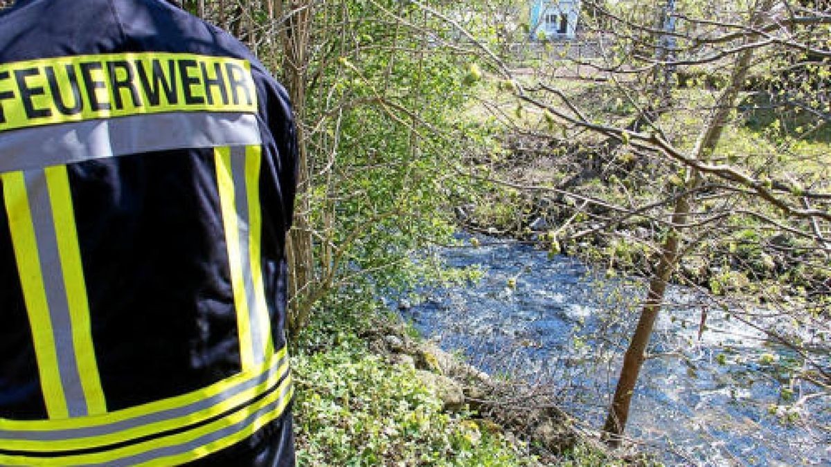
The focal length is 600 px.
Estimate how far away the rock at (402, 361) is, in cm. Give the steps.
Endpoints: (390, 355), (414, 363)
True size: about 24.3 cm
Apparent size = sqrt((414 - 390)^2 + (363 - 355)^2) = 25 px
Depth = focal length * true size / apparent size = 600 * 24.3 / 25 = 583.2 cm
